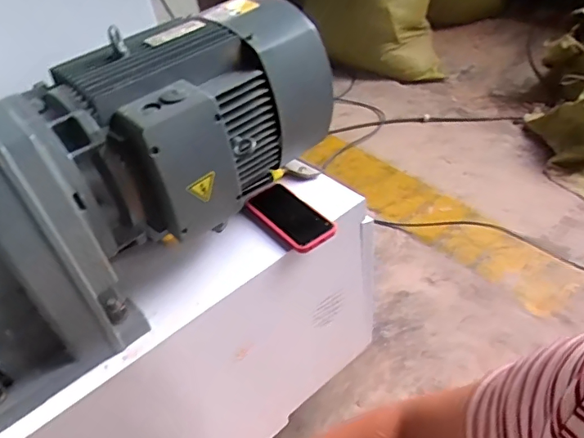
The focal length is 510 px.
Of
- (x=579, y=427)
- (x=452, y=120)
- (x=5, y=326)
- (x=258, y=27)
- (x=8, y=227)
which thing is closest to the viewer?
(x=579, y=427)

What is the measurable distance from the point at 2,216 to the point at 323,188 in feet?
1.83

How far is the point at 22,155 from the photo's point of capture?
0.55m

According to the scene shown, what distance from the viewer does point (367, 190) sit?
88.13 inches

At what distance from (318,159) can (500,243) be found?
101.6 centimetres

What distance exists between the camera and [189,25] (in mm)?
772

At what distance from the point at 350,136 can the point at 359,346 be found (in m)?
1.68

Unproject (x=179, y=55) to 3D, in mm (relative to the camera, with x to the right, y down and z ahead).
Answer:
(-159, -232, 716)

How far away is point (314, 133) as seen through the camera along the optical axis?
92.5 centimetres

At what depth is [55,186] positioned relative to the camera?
1.906 feet

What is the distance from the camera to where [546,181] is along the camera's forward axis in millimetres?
1921

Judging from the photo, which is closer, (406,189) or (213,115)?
(213,115)

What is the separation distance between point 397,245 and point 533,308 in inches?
19.55

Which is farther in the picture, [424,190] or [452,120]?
[452,120]

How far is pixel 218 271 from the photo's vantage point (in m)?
0.85

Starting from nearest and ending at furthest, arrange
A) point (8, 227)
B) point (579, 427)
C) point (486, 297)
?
1. point (579, 427)
2. point (8, 227)
3. point (486, 297)

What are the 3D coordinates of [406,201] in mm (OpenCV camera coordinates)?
(466, -71, 2049)

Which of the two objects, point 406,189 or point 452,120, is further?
point 452,120

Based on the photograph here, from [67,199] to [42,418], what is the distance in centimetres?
29.1

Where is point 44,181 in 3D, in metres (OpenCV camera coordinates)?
(-0.280, -0.043, 0.571)

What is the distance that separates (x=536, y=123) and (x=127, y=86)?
210.9 cm

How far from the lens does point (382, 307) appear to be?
5.107 ft

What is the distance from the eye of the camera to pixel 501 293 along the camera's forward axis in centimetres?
154.8
